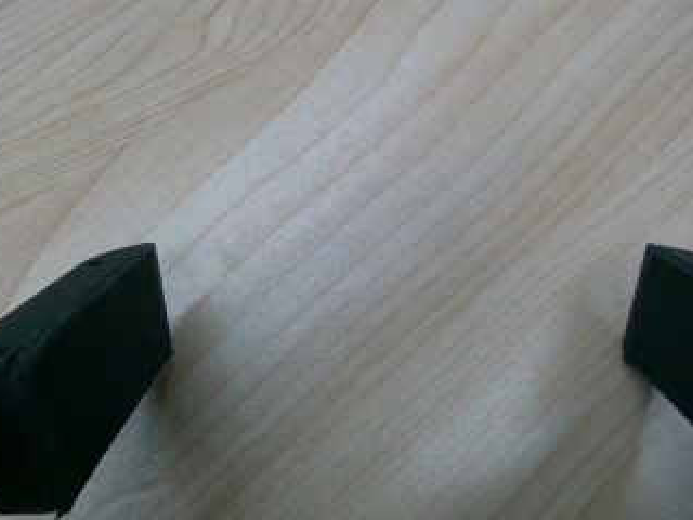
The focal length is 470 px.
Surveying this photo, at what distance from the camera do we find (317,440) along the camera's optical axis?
0.289ft

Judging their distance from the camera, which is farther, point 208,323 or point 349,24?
point 349,24

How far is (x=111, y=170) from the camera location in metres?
0.114

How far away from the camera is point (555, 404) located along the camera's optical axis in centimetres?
9.0

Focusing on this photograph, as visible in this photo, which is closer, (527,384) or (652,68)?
(527,384)

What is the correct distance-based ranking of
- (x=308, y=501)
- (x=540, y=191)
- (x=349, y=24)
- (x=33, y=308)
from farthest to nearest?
(x=349, y=24) → (x=540, y=191) → (x=308, y=501) → (x=33, y=308)

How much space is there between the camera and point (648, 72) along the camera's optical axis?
0.405 ft

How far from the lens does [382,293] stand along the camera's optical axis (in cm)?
10.0

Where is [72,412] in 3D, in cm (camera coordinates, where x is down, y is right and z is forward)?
(2.0, -3.5, 6.1)

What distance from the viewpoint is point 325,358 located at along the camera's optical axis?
0.094 m

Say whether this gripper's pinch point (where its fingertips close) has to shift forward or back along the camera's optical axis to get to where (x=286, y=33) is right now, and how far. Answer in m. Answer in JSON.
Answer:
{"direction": "forward", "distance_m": 0.020}

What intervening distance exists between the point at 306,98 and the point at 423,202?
4.2 centimetres

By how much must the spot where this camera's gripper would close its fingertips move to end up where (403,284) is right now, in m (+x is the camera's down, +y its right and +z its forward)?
(0.003, 0.000, -0.011)

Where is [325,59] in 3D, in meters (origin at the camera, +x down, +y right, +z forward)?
(-0.054, -0.005, 0.127)

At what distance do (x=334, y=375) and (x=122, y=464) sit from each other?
0.138 ft

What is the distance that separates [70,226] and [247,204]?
40mm

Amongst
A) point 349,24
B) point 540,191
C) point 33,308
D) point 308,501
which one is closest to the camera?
point 33,308

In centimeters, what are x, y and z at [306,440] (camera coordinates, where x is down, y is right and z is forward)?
(3.4, -0.7, 8.8)

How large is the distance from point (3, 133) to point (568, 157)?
0.140m

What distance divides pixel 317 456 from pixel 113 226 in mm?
68

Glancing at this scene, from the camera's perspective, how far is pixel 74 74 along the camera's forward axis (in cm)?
12.6

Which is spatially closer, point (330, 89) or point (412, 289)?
point (412, 289)

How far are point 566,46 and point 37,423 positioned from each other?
14.4 cm

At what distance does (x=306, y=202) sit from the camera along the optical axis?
109mm

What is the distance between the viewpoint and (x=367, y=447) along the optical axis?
3.44 inches

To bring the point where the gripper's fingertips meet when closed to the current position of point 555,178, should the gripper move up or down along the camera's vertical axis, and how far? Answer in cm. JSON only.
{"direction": "up", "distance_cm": 2.1}

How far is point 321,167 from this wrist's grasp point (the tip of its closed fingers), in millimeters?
30
